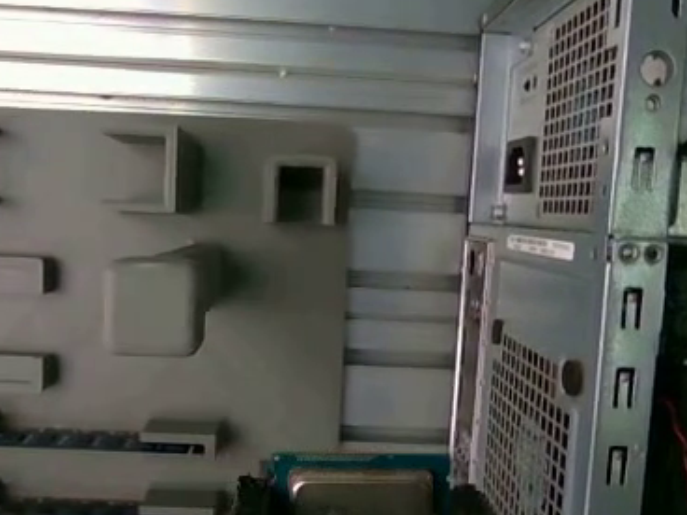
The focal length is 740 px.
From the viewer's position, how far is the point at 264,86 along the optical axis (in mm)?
364

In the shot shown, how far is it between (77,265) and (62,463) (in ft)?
0.326

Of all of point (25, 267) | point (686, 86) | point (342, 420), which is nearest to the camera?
point (686, 86)

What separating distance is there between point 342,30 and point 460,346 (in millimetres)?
165

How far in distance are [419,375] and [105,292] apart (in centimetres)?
19.4

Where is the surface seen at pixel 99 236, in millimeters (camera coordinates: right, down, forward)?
(-118, -10, 356)

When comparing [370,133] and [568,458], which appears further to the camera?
[370,133]

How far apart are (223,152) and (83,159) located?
6.7 cm

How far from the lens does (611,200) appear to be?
20.0 cm

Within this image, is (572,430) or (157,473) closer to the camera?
(572,430)

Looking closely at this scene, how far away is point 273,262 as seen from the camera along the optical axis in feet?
1.191

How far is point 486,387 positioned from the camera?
0.313 metres

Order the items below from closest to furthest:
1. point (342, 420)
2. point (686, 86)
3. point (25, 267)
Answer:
1. point (686, 86)
2. point (25, 267)
3. point (342, 420)

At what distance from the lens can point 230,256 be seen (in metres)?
0.361

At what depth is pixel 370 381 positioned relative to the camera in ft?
1.227

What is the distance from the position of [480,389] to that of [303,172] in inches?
4.86

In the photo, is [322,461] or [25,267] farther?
[25,267]

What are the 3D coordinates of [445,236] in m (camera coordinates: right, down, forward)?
(0.051, -0.011, 0.372)

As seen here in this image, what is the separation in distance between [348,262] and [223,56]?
4.62 inches

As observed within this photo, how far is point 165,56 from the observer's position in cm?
36.1

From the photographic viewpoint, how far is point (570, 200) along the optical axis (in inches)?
10.62

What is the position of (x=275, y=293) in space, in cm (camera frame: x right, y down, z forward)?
(-3.4, 1.8, 36.4)

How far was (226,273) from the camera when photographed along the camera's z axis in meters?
0.362
